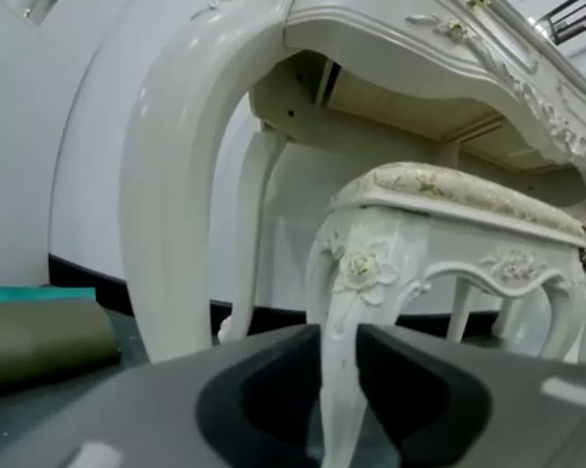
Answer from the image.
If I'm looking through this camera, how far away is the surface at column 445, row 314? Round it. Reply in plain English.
The surface at column 445, row 314 sits about 59 cm away.
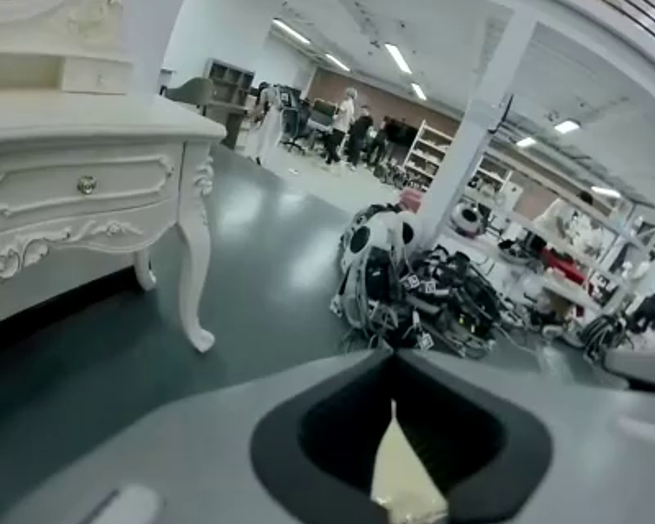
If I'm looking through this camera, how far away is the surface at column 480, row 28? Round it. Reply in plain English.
The surface at column 480, row 28 sits about 158 cm away.
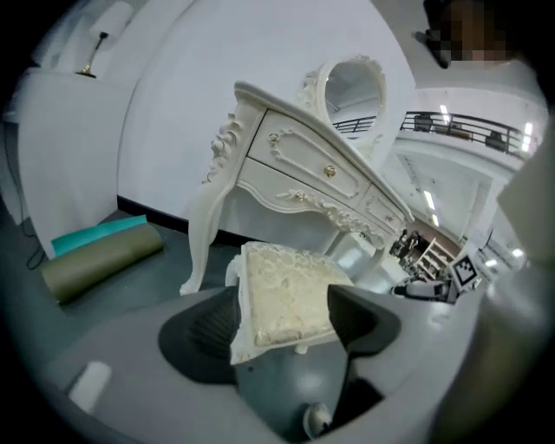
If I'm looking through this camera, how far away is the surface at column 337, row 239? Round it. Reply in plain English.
The surface at column 337, row 239 sits about 96 cm away.
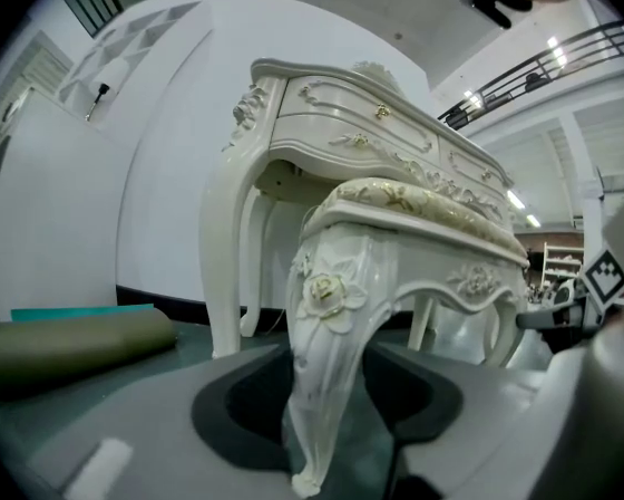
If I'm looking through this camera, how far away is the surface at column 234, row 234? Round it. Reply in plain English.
The surface at column 234, row 234 sits about 25 cm away.
